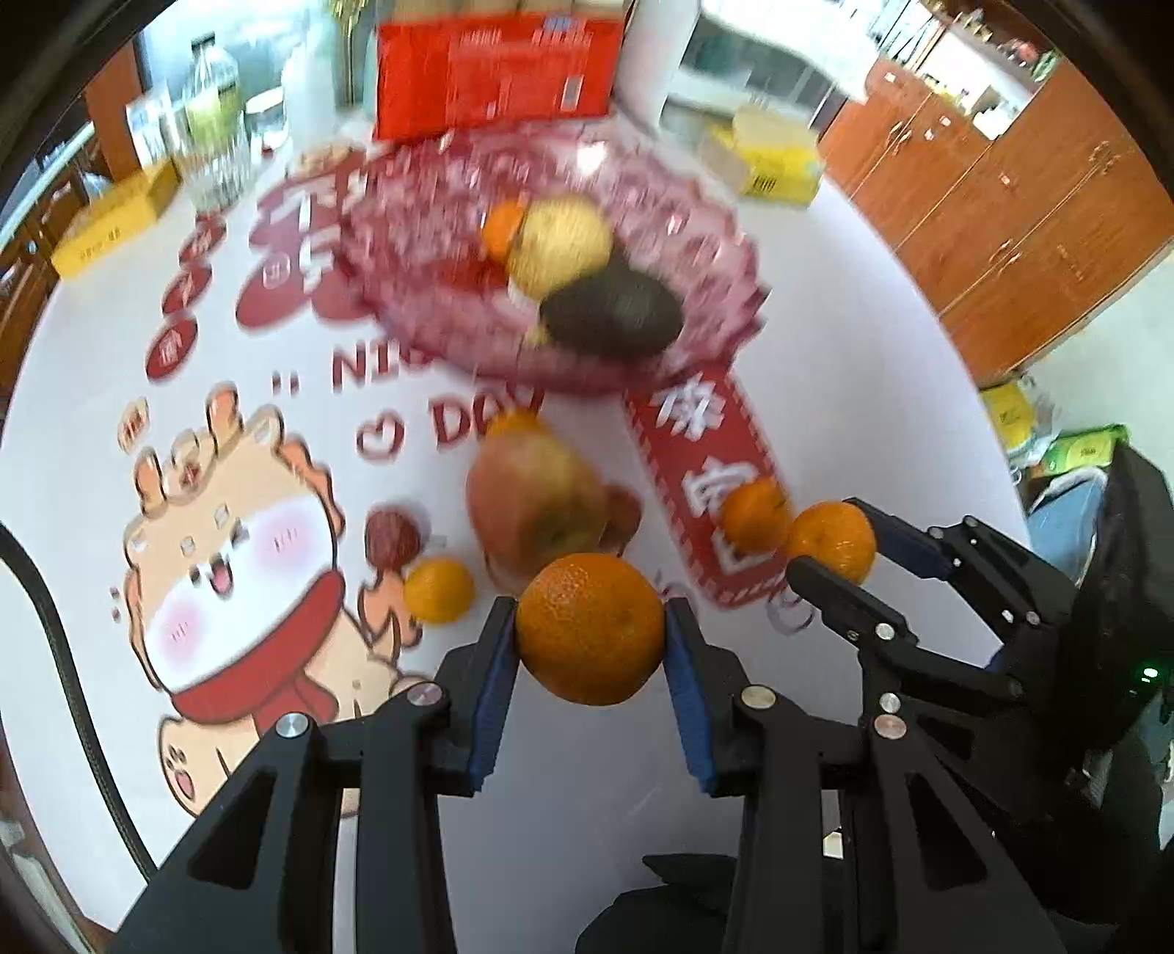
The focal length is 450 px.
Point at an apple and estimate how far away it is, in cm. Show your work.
Location: (536, 501)
Endpoints: (472, 525), (595, 470)
Size in pixels = sqrt((595 - 472)^2 + (525 - 470)^2) = 135 px
True size: about 6.0 cm
Depth = focal length * true size / size in pixels = 450 * 6.0 / 135 = 20.0 cm
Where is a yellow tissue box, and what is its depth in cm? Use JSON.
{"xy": [768, 157], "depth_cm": 38.1}
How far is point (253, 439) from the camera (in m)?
0.22
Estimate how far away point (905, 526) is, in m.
0.16
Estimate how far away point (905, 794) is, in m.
0.05
